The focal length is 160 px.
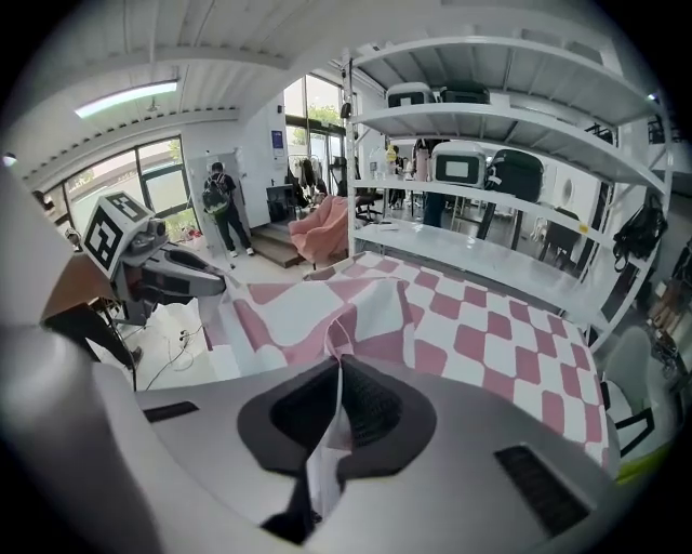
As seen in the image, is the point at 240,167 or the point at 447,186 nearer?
the point at 447,186

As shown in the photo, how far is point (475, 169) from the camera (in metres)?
0.621

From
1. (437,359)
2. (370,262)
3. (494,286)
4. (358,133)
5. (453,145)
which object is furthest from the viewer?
(358,133)

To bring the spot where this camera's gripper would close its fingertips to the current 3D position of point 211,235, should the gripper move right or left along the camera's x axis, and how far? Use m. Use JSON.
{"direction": "left", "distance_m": 2.509}

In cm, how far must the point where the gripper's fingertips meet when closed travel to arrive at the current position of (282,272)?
211.0

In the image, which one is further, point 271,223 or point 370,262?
point 271,223

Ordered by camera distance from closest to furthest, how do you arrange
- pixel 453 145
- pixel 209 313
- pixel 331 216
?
pixel 209 313 < pixel 453 145 < pixel 331 216

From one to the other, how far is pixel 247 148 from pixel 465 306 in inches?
171.46

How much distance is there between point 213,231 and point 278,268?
5.984 feet

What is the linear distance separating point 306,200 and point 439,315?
459.4cm

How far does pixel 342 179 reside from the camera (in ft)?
8.195

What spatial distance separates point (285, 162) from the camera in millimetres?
3550

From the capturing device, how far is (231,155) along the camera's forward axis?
2345 mm

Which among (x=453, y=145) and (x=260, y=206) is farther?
(x=260, y=206)

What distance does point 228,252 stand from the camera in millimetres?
2705

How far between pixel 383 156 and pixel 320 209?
1.289 meters

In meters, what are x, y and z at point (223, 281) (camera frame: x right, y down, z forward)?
(-0.157, 0.010, 0.186)

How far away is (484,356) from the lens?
231 millimetres

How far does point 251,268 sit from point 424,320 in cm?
240.0

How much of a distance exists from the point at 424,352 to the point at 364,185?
3.386 ft

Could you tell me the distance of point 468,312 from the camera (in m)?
0.333

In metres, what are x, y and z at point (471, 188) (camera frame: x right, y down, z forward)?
(0.634, -0.420, 0.629)

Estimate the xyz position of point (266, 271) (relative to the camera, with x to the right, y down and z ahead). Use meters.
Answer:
(-1.045, -0.041, 2.111)

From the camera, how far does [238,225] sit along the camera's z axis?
2325 millimetres

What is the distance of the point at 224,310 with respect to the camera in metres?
0.182

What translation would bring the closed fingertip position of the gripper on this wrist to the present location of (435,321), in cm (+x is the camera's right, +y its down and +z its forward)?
(20.6, 5.0, 21.3)

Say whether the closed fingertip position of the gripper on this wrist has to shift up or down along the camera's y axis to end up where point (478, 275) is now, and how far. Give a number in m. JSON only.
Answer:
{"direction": "up", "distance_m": 0.046}
